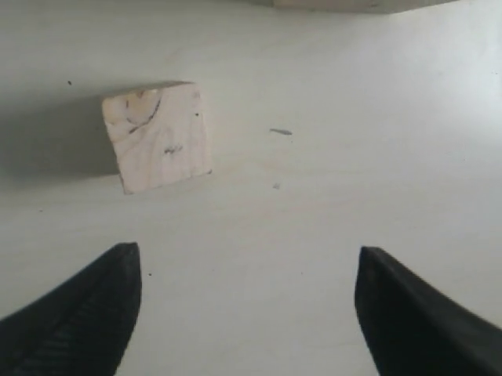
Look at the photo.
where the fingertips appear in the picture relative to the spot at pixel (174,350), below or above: above
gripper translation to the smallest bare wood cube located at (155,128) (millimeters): 40 to the left, then 33 up, then 53 forward
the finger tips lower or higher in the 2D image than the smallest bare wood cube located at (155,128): lower
